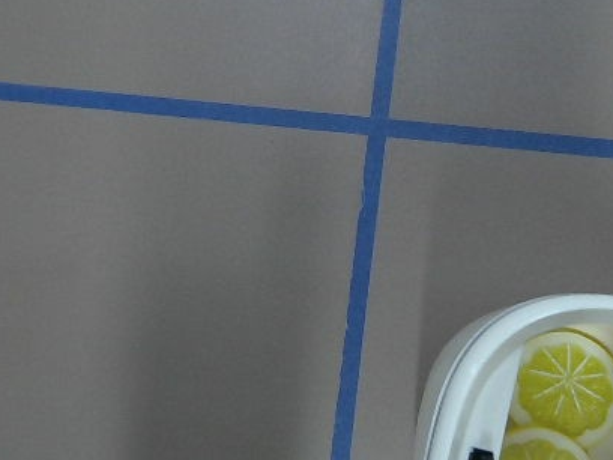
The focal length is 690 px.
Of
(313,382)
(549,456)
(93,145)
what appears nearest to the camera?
(549,456)

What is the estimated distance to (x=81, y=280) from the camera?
15.26 inches

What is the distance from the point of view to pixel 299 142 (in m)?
0.39

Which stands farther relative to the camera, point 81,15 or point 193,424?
point 81,15

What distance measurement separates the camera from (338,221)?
37.7 centimetres

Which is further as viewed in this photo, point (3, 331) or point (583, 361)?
point (3, 331)

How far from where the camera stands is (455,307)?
36.5 centimetres

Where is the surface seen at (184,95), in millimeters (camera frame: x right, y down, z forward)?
(-68, -75, 394)

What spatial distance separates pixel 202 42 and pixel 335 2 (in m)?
0.08

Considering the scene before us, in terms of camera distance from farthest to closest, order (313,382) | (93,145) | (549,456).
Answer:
1. (93,145)
2. (313,382)
3. (549,456)

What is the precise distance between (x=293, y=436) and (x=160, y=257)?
0.396ft

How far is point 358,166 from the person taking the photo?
380 millimetres

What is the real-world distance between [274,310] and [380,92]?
0.436ft

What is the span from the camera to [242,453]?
0.37 m

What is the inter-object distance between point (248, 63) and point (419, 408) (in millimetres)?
210

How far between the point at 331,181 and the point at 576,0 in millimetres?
168

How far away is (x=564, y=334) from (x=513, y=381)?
0.13 metres

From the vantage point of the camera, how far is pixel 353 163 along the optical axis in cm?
38.0

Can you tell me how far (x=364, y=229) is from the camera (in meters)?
0.38

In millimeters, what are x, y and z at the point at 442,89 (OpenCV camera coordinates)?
(75, -77, 380)

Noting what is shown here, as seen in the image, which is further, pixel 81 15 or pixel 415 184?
pixel 81 15

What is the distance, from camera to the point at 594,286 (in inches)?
14.16

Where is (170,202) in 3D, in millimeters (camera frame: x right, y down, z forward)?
(-75, -15, 388)
